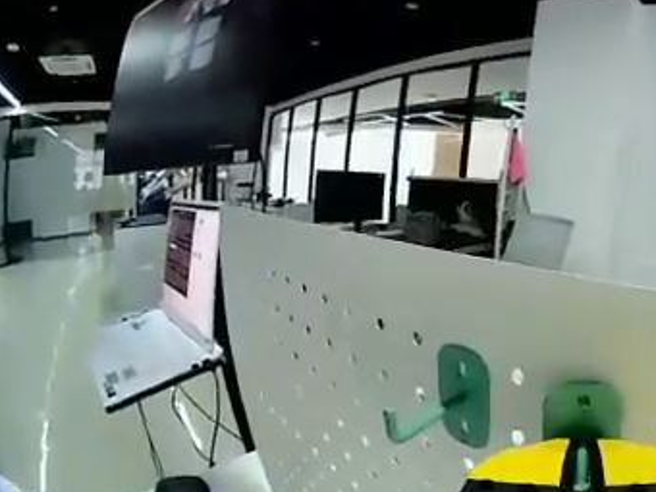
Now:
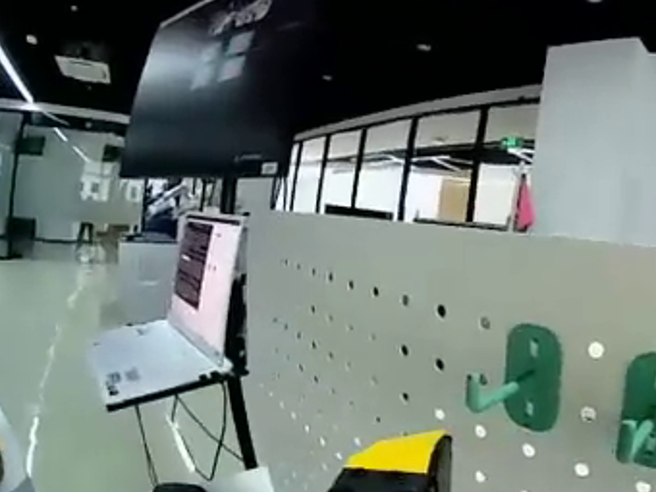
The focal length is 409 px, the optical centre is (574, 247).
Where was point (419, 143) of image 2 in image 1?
[411, 101]
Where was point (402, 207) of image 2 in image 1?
[395, 166]
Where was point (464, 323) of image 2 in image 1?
[400, 337]
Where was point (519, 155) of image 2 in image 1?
[512, 108]
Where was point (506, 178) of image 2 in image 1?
[499, 132]
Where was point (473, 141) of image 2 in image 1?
[465, 96]
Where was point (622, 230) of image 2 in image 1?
[616, 183]
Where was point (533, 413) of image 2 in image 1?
[469, 431]
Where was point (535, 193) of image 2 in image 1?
[526, 150]
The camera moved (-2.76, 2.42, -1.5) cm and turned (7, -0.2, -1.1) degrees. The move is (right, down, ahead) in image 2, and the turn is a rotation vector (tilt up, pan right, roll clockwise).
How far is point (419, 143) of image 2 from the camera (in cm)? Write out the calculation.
In image 1: (411, 101)
Lens distortion: too large to triangulate
Depth ≈ 411.6 cm
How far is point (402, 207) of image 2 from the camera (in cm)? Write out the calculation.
In image 1: (395, 166)
Lens distortion: too large to triangulate
Depth ≈ 419.1 cm
